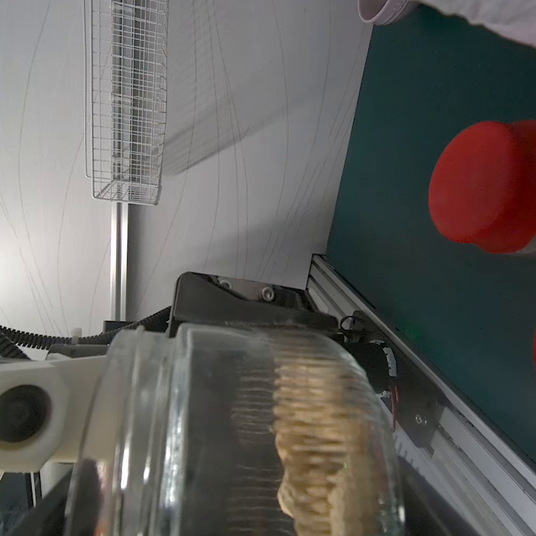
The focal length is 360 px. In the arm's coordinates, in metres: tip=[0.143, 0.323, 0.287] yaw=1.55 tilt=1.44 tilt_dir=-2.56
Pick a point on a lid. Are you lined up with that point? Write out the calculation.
Lid: pixel (497, 188)
Where the gripper would land if lowered straight down: right of the image
Error right in the image ≈ -0.009 m
Error up in the image ≈ 0.131 m
Image right, in the arm's axes = (cos(yaw), sin(yaw)) = (cos(1.55), sin(1.55)) = (0.021, 1.000)
Image up, in the arm's axes = (-sin(yaw), cos(yaw)) = (-1.000, 0.021)
Move = error right × image right + error up × image up = -0.009 × (0.021, 1.000) + 0.131 × (-1.000, 0.021) = (-0.131, -0.006) m
Goal = tip + move = (0.143, 0.323) + (-0.131, -0.006) = (0.012, 0.317) m
Length of the move = √((-0.131)² + (-0.006)²) = 0.131 m
Lined up (within 0.02 m)? 0.131 ≥ 0.02, so no
